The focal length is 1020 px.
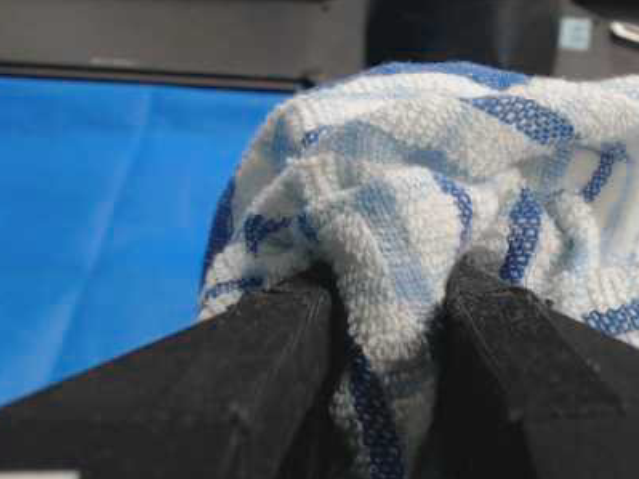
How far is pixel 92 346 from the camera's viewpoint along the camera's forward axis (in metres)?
0.119

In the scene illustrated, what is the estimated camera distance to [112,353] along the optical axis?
0.126 m

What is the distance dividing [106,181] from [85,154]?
0.033 meters

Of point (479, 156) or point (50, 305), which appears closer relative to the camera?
point (479, 156)

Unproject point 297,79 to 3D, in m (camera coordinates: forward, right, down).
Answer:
(0.695, -0.015, -0.109)

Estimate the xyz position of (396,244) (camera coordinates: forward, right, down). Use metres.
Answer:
(0.119, 0.009, 0.001)

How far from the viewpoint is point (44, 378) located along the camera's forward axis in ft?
0.355

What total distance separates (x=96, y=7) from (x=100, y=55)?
7.1cm

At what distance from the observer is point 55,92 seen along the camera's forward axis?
68.7cm

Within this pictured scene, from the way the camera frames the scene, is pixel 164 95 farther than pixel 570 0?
No

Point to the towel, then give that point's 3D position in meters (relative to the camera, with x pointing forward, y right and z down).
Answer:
(524, 173), at (0.140, 0.028, -0.009)

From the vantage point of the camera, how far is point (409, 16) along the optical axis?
62.5cm

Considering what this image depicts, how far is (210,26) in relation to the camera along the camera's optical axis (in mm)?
763

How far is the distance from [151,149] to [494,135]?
52.6 centimetres

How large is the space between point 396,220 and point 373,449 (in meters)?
0.027

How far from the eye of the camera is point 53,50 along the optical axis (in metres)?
0.737

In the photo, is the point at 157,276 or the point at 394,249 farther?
the point at 157,276

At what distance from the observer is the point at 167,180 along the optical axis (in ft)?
2.030
